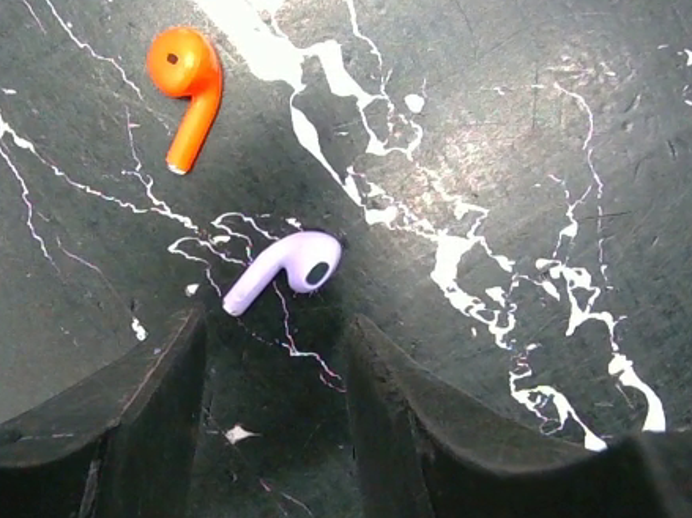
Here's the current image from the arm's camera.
[request] By how much, and which way, is the lavender earbud off to the side of the gripper? Tell me briefly.
[reply] 0.008 meters to the right, roughly.
[request] Looking down the gripper's axis, how far ahead of the tips is the lavender earbud? Tell me briefly.
[reply] About 0.012 meters.
